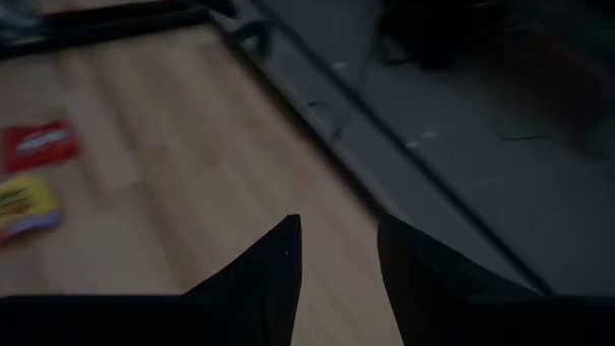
- Between the spot at pixel (x=303, y=48) and the spot at pixel (x=16, y=258), which is at greater depth?
= spot at pixel (x=303, y=48)
- the depth at the spot at pixel (x=590, y=45), in inches? Digits only.
= 83.0
- What's the distance to the spot at pixel (x=341, y=223) from the camera position, in inches? Digits only.
= 19.0
- Is it the spot at pixel (x=493, y=108) or the spot at pixel (x=65, y=253) that's closer to the camera?
= spot at pixel (x=65, y=253)
- How far is the spot at pixel (x=323, y=194) from where the picture was taken, in inches? Digits only.
= 19.8
- How distant is the spot at pixel (x=65, y=253) from the spot at pixel (x=341, y=223), in inches? Digits only.
= 13.5
- Estimate the distance that separates the spot at pixel (x=323, y=194) and the spot at pixel (x=493, y=108). Report lengths in inches. Digits only.
= 86.3
